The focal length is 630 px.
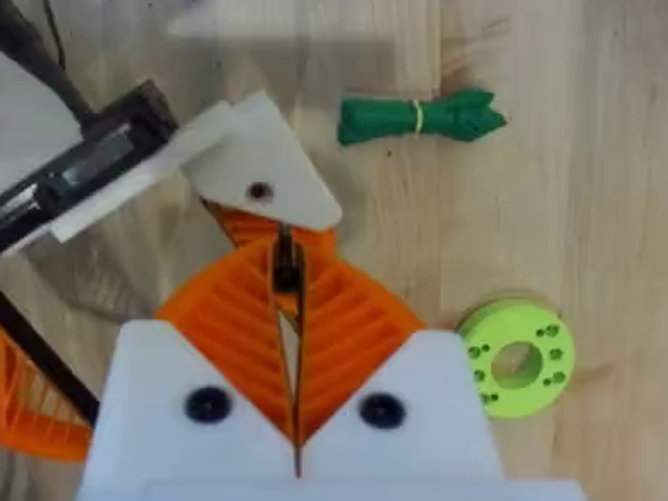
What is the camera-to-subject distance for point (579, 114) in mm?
430

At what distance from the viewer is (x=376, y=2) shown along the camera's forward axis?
15.23 inches

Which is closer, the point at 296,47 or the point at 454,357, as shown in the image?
the point at 454,357

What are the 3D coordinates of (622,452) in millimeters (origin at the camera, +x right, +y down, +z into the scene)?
(229, 161, 520)

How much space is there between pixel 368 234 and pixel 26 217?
25.9 cm

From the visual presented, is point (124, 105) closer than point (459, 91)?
Yes

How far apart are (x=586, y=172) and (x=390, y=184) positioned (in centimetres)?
13.7

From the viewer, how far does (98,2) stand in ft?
1.177

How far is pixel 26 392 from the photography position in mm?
250

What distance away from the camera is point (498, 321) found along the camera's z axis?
444 mm

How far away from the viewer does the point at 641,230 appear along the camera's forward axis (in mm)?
464

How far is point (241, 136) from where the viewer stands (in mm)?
215

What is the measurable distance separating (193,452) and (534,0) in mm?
374

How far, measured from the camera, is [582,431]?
1.663ft

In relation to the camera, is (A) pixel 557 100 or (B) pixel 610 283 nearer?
(A) pixel 557 100

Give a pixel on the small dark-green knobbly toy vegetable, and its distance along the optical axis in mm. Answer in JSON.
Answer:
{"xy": [414, 117], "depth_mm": 386}

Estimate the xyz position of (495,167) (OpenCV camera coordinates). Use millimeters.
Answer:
(108, -56, 431)
